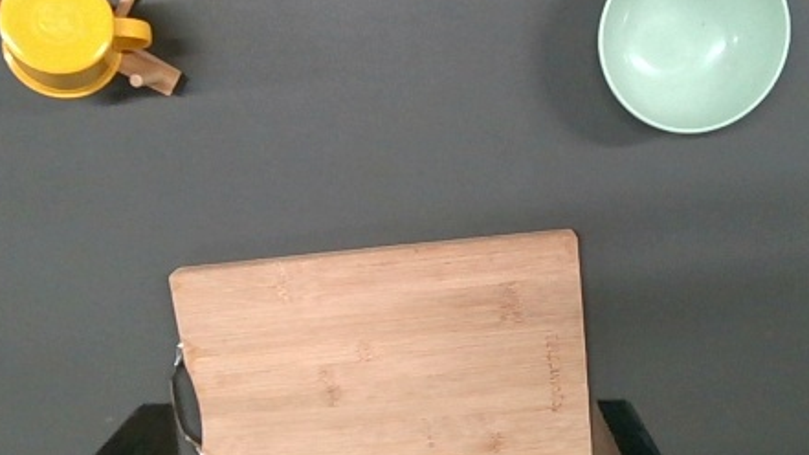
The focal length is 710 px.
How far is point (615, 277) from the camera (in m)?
0.59
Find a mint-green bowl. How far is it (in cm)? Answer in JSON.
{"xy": [694, 28], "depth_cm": 53.6}
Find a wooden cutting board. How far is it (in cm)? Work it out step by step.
Location: (380, 382)
Edge pixels: (198, 400), (584, 364)
Size in pixels = √((584 - 198)² + (400 - 364)²) = 388 px
Actual size ≈ 32.4 cm
Distance = focal length × actual size / size in pixels = 710 × 32.4 / 388 = 59.3 cm
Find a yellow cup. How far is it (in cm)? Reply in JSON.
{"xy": [63, 33], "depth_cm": 44.7}
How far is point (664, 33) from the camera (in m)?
0.54
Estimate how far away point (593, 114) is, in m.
0.56
